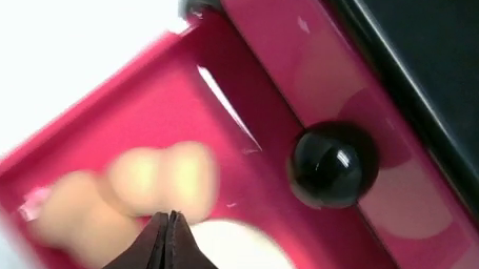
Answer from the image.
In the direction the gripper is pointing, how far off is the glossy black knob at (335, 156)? approx. 1.2cm
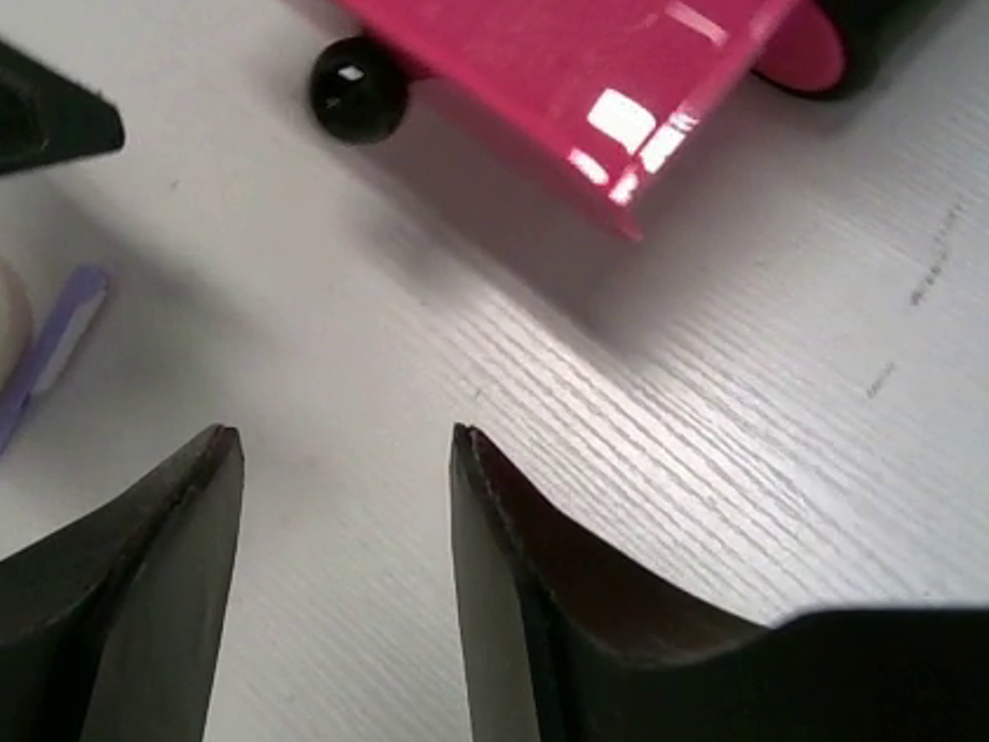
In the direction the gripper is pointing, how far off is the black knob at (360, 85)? approx. 13.4cm
